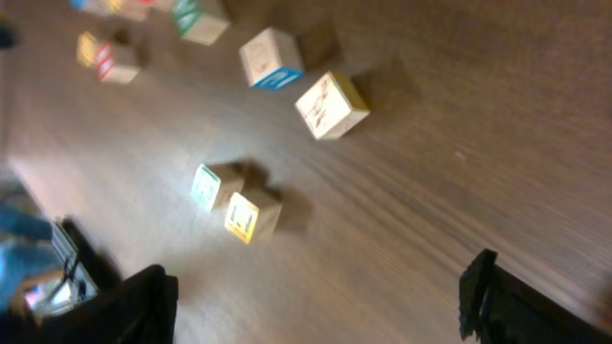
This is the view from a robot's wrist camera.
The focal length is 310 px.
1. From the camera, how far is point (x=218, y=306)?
331 mm
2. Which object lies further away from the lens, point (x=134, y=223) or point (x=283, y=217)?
point (x=134, y=223)
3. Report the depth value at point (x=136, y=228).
413 mm
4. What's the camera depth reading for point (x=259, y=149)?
272 mm
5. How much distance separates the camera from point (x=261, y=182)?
275 mm
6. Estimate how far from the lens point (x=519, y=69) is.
163 mm
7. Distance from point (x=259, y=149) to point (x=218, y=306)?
182 mm
